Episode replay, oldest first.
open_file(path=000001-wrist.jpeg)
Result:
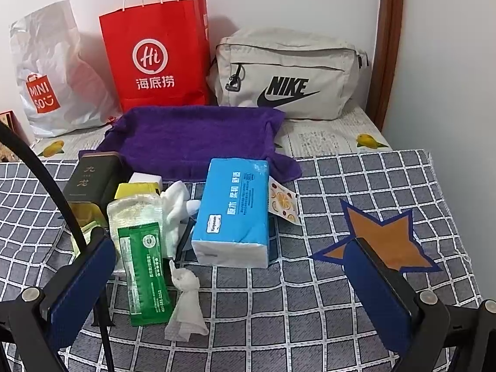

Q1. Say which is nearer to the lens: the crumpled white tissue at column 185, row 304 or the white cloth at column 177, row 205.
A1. The crumpled white tissue

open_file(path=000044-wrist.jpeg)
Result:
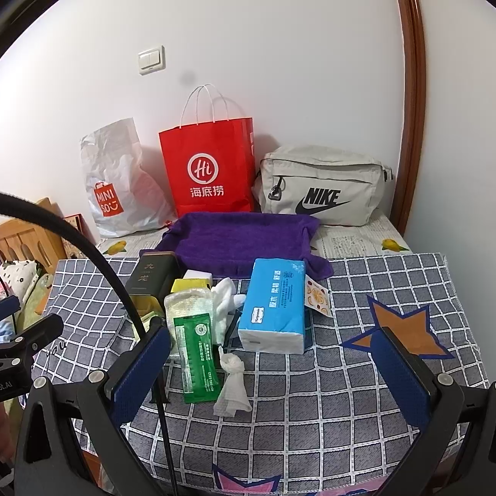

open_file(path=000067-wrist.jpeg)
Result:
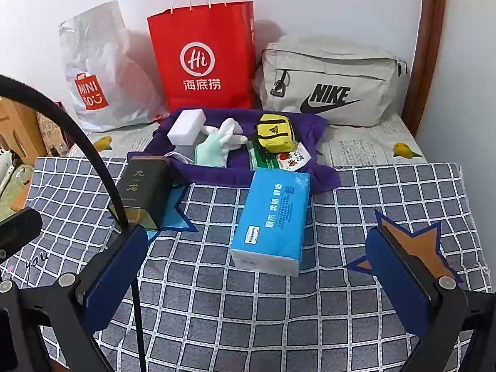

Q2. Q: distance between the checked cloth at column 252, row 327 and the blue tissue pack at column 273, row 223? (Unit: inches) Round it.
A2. 6 inches

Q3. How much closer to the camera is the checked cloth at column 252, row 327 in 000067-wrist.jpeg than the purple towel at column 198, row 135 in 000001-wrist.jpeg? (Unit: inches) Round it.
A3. 12 inches

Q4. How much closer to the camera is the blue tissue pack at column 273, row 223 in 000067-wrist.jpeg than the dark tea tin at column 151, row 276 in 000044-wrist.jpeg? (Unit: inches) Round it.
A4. 2 inches

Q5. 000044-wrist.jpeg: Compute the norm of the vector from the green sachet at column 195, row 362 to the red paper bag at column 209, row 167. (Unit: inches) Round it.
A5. 18 inches

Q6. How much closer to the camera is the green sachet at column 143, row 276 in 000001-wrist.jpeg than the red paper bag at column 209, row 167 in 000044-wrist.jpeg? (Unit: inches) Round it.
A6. 10 inches

